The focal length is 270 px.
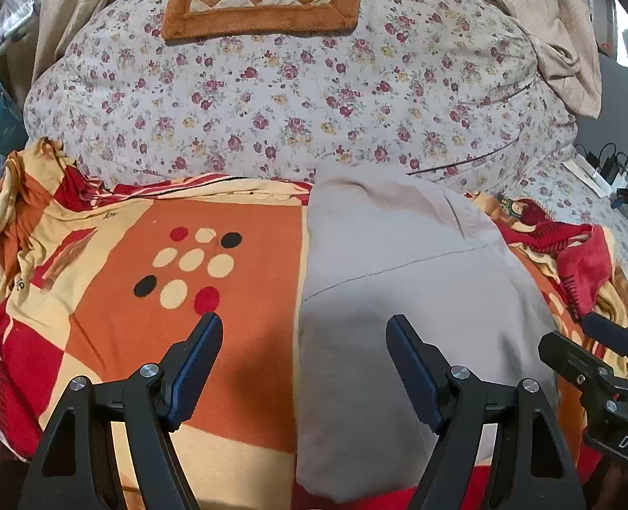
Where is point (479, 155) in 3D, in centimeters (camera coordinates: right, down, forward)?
(33.2, -19.6, 43.8)

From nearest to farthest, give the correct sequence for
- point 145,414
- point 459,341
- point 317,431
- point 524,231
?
1. point 145,414
2. point 317,431
3. point 459,341
4. point 524,231

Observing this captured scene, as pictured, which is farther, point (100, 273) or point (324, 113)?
point (324, 113)

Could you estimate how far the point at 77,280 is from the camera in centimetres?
23.9

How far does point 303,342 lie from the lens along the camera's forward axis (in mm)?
178

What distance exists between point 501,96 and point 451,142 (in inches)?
8.91

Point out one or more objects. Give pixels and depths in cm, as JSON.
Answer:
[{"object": "big floral quilt", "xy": [307, 97], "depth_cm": 41.6}, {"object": "grey-beige garment", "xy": [398, 298], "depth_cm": 18.3}]

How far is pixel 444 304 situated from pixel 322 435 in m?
0.12

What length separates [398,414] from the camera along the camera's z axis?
12.3cm

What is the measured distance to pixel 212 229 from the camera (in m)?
0.34

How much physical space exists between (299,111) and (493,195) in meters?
0.43

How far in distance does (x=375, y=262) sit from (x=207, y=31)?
518mm

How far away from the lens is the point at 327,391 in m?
0.14

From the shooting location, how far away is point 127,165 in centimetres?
42.1

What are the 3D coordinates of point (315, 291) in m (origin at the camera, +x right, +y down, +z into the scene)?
(0.001, 0.028, 0.202)

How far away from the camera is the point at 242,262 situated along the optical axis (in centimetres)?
28.9

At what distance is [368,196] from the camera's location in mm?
276

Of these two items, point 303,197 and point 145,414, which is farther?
point 303,197
